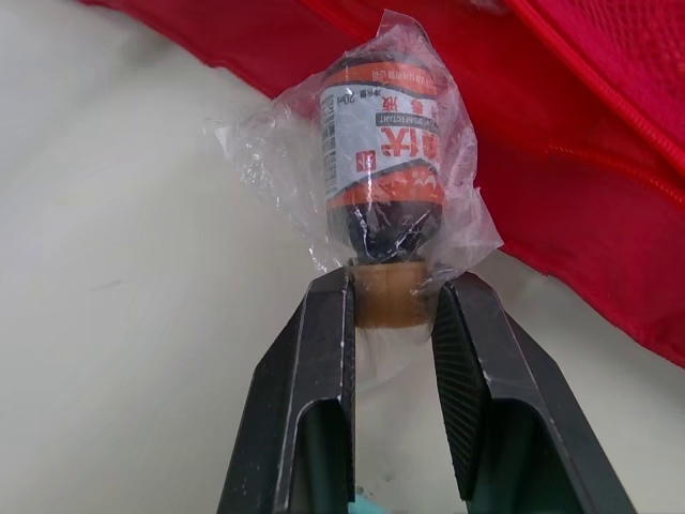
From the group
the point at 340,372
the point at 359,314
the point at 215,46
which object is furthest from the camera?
the point at 215,46

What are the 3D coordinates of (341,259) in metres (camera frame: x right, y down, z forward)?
(0.000, 0.000, 0.089)

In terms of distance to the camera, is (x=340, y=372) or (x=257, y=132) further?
(x=257, y=132)

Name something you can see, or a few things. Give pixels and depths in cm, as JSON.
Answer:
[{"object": "small brown bottle", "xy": [382, 162], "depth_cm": 8.4}]

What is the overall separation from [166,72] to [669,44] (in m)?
0.15

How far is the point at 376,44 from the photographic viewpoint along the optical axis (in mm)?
92

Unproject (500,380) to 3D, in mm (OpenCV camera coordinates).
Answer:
(23, 18, 60)

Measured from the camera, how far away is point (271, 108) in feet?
0.36

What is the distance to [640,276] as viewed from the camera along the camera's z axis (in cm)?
10.0

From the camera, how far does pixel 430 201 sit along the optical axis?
0.09 m

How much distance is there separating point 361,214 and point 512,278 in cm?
5.1

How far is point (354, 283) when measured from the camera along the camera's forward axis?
0.09 m

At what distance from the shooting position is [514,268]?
113mm

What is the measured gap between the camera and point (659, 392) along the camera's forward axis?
0.10 metres

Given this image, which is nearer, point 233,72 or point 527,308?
point 527,308

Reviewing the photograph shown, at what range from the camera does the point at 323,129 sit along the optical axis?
3.64 inches
